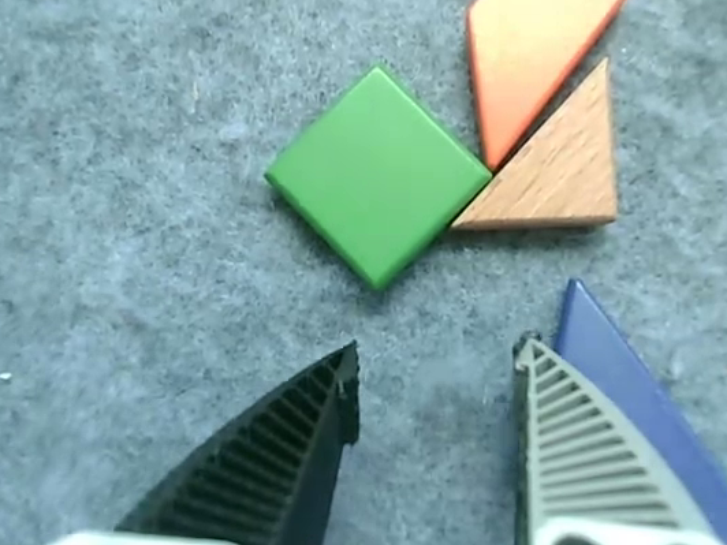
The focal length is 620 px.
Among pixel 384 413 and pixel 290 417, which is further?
pixel 384 413

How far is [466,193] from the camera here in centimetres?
12.8

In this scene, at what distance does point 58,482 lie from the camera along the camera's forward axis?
0.139m

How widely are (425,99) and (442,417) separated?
7.1cm

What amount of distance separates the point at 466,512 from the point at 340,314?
0.165 feet

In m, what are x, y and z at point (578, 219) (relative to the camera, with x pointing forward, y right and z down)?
(0.127, 0.045, -0.011)

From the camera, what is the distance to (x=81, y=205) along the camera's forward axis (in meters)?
0.144

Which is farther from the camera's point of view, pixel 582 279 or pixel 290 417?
pixel 582 279

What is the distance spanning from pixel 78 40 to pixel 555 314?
0.126 m

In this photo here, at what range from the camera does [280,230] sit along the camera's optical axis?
139mm

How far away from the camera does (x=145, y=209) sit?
142 mm

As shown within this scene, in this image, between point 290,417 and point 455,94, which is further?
point 455,94

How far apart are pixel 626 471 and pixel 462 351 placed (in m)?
0.052

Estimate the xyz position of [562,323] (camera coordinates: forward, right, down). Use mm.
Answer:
(126, 41, 10)

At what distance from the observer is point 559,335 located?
126mm

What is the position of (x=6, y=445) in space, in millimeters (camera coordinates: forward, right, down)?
(141, -79, 39)

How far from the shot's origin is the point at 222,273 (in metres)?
0.140

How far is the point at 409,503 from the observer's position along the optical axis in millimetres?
133

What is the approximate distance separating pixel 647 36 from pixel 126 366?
0.451 ft

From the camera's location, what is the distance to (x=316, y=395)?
4.47 inches

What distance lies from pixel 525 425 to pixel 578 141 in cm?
6.3
